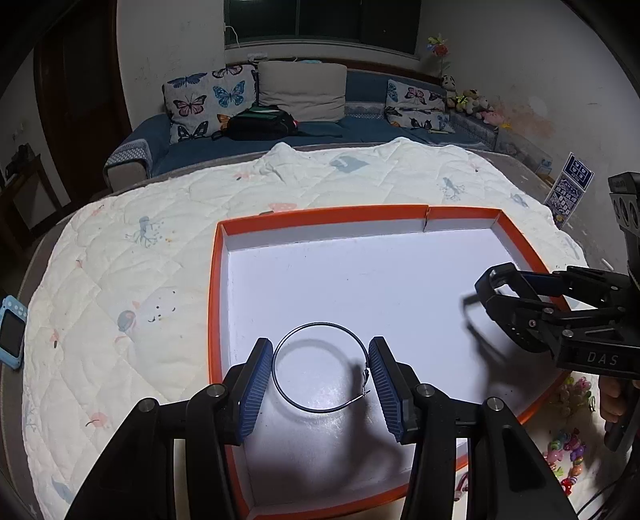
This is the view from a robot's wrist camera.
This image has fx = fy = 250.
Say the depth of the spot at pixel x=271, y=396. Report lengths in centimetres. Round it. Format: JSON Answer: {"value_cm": 13}
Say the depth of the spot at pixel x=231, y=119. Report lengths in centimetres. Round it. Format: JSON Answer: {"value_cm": 112}
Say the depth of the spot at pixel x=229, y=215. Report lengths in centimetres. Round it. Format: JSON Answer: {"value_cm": 22}
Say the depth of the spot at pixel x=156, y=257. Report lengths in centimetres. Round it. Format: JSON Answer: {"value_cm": 19}
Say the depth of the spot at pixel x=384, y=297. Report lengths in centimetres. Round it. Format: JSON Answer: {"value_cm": 17}
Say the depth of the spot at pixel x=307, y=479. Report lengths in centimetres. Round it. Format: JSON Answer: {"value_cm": 10}
